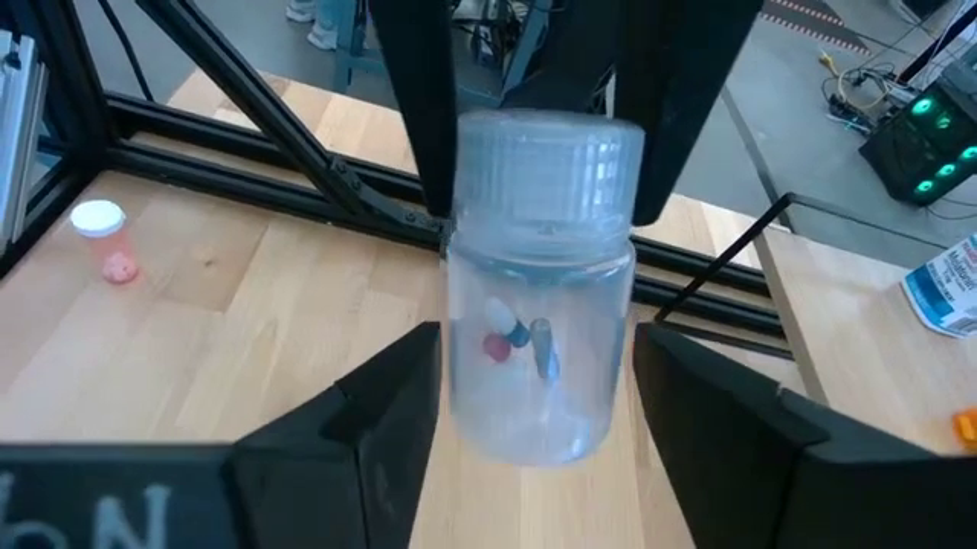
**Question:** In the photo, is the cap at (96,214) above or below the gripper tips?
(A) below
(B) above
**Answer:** B

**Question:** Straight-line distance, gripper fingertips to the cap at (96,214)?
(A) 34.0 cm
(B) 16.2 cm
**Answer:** A

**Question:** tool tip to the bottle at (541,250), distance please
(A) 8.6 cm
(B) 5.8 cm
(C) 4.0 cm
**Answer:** C

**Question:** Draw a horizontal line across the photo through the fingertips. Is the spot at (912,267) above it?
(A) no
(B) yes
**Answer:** B

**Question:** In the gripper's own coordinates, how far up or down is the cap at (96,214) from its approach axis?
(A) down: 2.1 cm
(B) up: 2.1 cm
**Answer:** A

